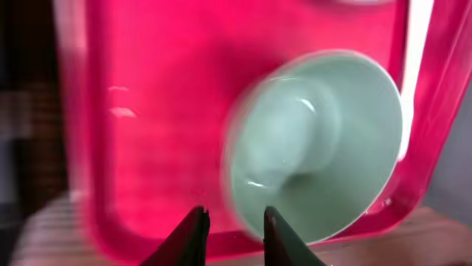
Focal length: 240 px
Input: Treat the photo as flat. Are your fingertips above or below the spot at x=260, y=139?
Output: below
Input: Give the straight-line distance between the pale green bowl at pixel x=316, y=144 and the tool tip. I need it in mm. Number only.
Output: 112
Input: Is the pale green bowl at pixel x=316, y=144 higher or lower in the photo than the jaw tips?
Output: higher
